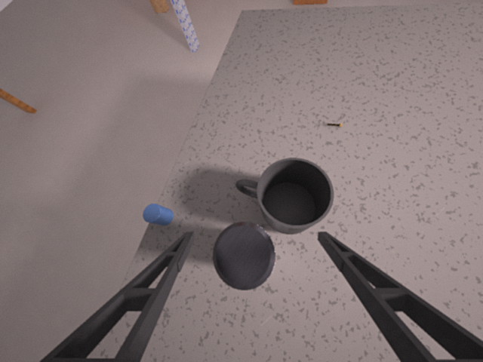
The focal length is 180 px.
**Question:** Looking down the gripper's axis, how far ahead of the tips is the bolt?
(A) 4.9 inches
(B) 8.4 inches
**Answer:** (B) 8.4 inches

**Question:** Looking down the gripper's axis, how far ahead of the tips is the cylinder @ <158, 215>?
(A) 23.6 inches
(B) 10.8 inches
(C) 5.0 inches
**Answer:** (C) 5.0 inches

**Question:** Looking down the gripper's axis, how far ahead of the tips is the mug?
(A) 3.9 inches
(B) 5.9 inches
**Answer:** (B) 5.9 inches

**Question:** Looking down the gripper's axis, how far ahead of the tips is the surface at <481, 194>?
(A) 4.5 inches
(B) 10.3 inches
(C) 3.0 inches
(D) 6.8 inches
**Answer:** (A) 4.5 inches

